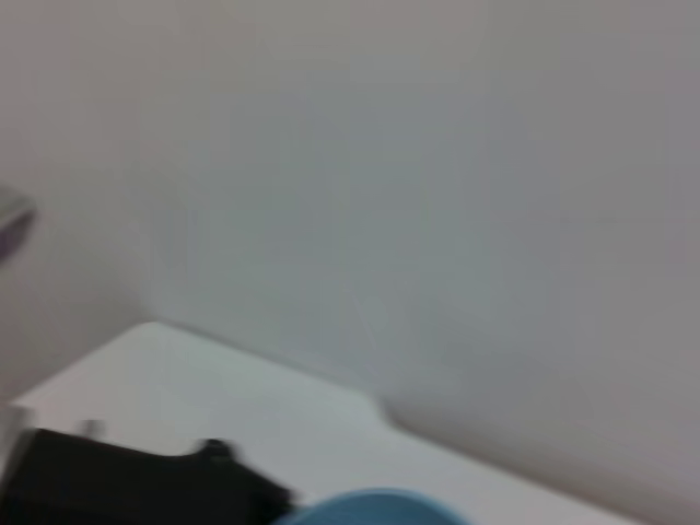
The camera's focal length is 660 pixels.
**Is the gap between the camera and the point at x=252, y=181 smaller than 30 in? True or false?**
true

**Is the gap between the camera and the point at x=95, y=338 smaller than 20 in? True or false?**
false

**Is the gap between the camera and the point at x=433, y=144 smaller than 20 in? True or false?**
true

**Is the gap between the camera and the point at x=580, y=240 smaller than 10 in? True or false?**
false

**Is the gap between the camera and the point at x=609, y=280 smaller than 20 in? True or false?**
true

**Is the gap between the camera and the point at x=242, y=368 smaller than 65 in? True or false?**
true

